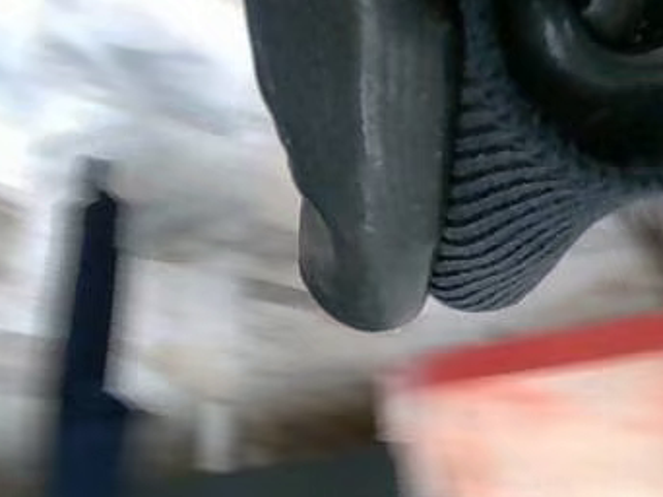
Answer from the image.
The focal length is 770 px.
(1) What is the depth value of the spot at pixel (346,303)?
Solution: 4.4 in
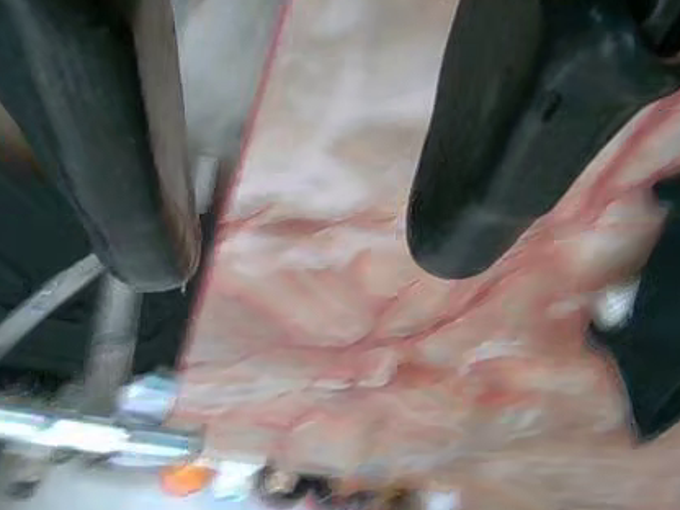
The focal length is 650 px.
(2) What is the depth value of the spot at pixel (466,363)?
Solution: 18.5 in
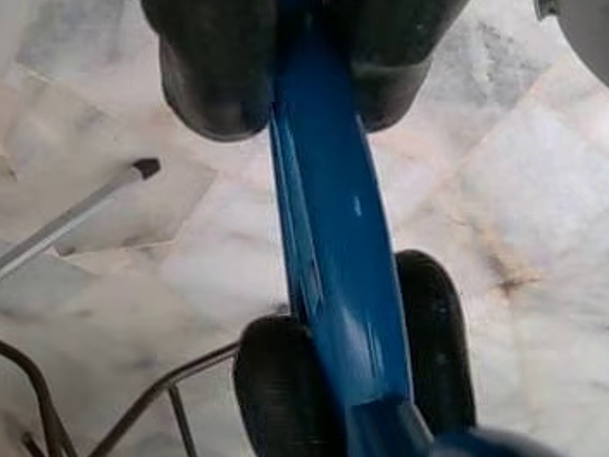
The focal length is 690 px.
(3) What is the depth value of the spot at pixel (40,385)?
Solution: 41.1 in
